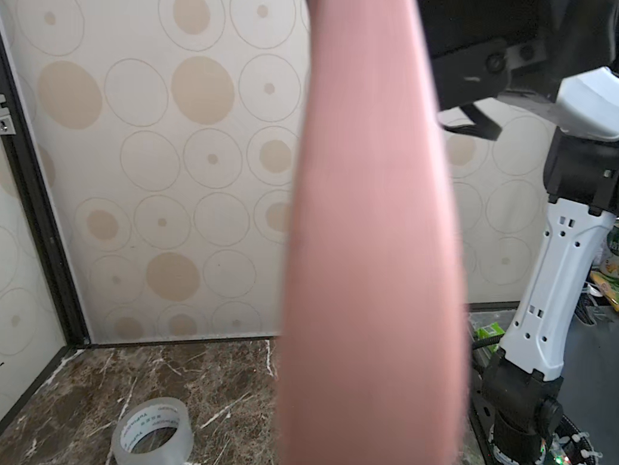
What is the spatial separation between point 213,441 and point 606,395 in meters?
0.602

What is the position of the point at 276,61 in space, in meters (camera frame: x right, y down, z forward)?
(-0.052, -0.267, 0.656)

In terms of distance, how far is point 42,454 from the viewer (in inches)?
24.64

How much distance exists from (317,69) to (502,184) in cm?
74.6

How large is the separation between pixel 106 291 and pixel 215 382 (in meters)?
0.315

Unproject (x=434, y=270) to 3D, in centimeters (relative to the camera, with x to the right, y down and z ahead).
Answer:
(2.0, 0.6, 6.3)

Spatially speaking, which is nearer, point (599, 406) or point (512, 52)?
point (512, 52)

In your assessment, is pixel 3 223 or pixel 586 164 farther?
pixel 3 223

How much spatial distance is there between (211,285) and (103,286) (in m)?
0.213

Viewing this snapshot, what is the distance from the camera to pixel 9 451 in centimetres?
63.4

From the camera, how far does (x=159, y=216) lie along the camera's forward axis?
0.782 metres

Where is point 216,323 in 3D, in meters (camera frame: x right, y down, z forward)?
(-0.189, 0.172, 0.873)

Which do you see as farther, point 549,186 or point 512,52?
point 549,186

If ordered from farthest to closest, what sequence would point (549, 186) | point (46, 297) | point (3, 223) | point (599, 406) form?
1. point (46, 297)
2. point (3, 223)
3. point (599, 406)
4. point (549, 186)

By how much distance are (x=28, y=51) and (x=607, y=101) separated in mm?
820

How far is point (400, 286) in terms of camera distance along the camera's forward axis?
0.062 metres

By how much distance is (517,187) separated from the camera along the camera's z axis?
28.54 inches

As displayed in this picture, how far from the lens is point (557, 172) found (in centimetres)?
43.3

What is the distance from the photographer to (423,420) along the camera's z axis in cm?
6.0

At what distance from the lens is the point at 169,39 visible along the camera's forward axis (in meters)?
0.652

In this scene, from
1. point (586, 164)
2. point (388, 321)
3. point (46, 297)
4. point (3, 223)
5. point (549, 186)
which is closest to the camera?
point (388, 321)

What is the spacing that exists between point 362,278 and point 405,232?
0.033ft

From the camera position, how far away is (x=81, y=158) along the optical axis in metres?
0.743
